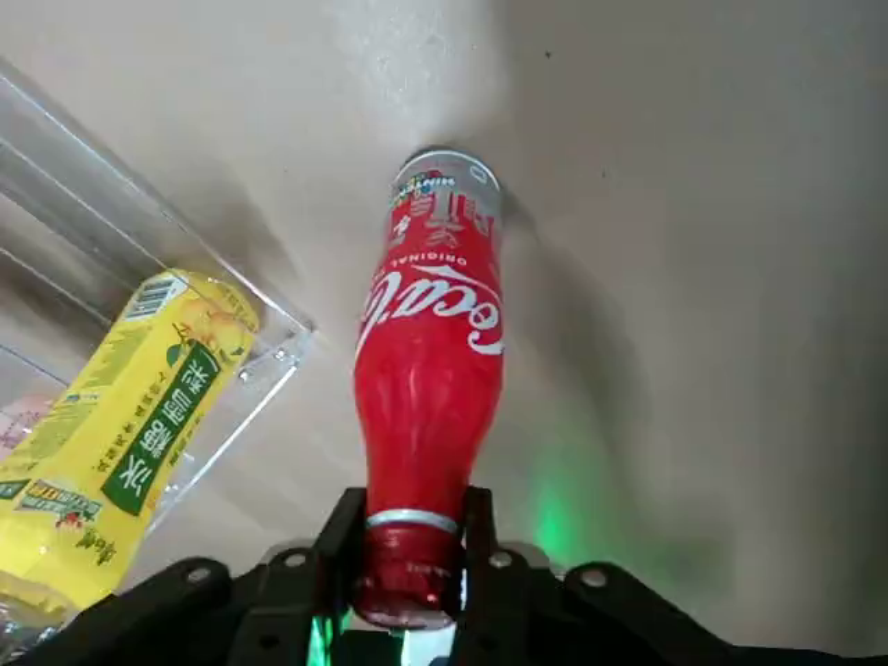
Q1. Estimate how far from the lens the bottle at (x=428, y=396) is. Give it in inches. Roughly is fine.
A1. Around 6 in.

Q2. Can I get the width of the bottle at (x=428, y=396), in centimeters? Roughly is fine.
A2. Close to 4 cm.

